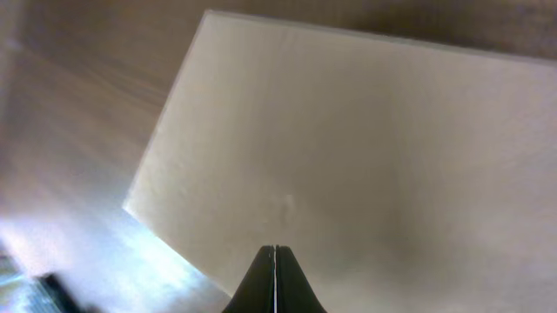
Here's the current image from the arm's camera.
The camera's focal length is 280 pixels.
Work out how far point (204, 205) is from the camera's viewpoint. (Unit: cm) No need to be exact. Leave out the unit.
16
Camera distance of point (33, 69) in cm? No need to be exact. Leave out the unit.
53
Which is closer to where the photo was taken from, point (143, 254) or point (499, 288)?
point (499, 288)
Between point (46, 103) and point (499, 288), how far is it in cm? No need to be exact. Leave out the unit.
64
